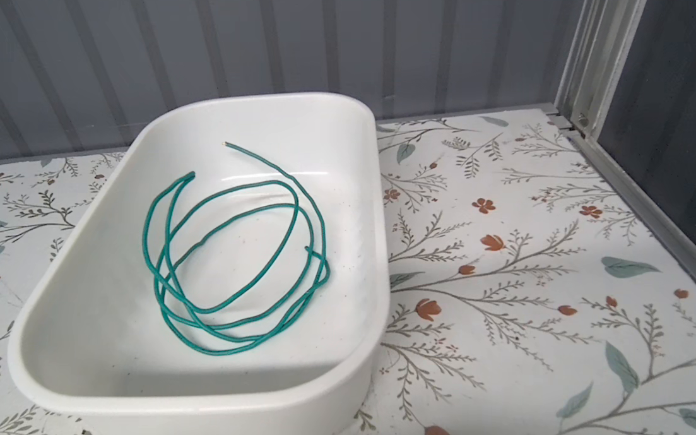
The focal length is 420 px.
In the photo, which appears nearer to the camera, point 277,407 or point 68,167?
point 277,407

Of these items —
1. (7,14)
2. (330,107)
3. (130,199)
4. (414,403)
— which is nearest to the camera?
(414,403)

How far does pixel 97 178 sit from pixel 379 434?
33.3 cm

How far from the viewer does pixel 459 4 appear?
0.423 m

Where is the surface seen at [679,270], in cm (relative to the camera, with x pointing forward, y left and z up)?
(26.6, -20.6, -3.2)

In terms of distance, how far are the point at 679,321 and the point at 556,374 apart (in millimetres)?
84

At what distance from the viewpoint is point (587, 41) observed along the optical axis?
441 millimetres

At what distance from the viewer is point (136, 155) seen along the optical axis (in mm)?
282

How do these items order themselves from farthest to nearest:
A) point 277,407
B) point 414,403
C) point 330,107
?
point 330,107
point 414,403
point 277,407

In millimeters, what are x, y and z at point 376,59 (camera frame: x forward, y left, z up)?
(444, -27, 145)

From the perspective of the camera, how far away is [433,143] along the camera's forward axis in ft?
1.308

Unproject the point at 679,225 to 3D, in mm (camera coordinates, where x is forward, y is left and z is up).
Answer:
(360, -275, -8)

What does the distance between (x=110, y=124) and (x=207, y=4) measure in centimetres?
16.1

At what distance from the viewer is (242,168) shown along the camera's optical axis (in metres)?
0.338

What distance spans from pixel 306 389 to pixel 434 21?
37.8 cm

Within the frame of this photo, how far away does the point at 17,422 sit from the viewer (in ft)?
0.688

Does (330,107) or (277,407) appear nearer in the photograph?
(277,407)

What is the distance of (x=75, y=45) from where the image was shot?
0.411 m

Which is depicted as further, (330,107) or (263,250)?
(330,107)

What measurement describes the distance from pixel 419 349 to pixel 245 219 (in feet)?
0.531

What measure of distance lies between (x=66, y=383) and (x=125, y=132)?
13.51 inches

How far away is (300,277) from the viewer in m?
0.270

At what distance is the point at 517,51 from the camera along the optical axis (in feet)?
1.485
